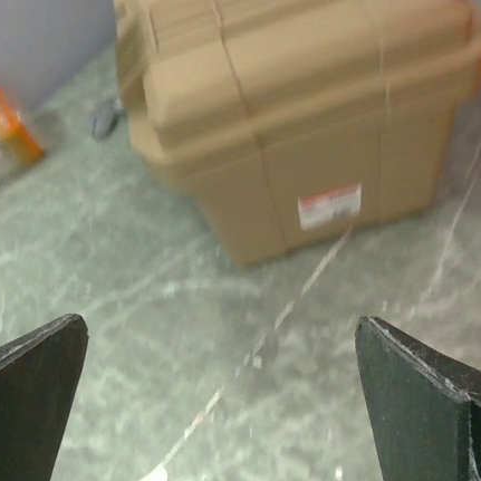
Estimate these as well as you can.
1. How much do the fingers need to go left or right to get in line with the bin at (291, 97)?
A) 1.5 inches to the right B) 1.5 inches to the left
A)
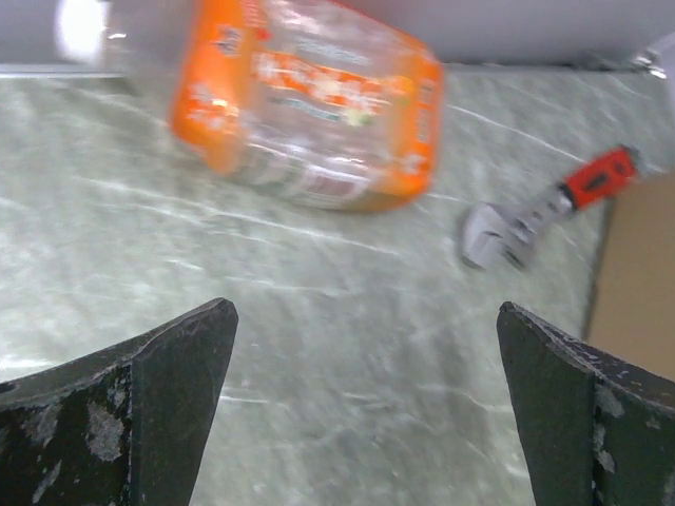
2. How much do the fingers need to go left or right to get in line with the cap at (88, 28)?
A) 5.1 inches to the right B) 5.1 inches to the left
B)
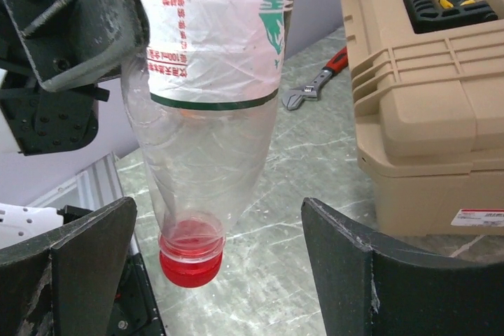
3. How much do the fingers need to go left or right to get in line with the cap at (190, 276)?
0.5 inches to the left
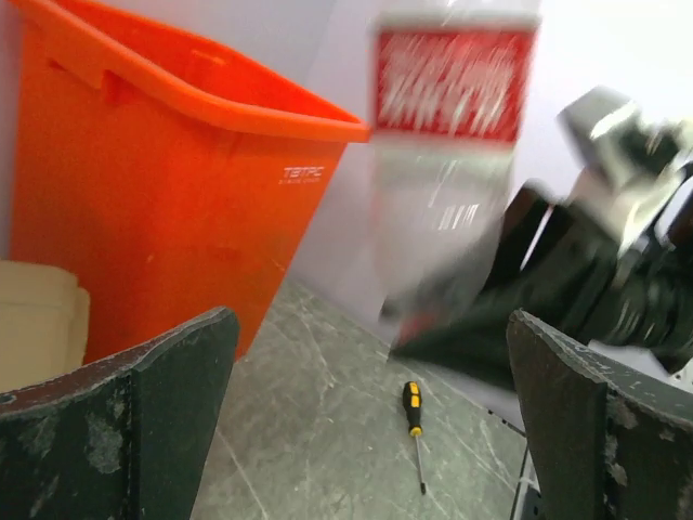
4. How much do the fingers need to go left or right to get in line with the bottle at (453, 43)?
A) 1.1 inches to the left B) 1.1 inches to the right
B)
